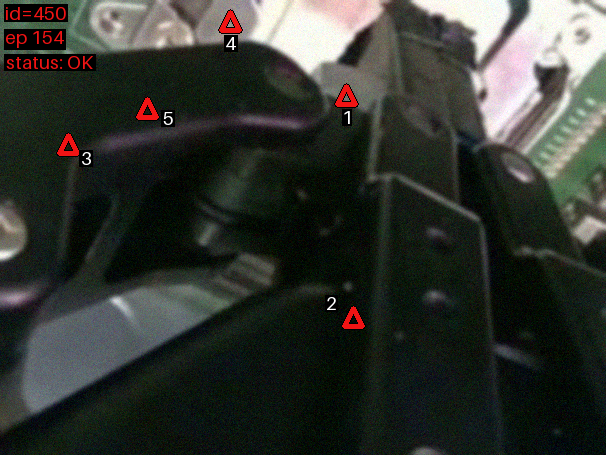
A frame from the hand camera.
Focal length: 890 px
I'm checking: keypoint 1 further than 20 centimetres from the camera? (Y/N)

N

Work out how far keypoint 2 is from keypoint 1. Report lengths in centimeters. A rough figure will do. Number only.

5

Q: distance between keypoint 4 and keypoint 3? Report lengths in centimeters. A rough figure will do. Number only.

10

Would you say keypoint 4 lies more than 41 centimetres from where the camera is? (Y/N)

N

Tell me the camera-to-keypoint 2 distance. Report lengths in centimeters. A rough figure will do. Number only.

8

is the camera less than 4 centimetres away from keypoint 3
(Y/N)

N

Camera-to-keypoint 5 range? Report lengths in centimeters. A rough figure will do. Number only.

9

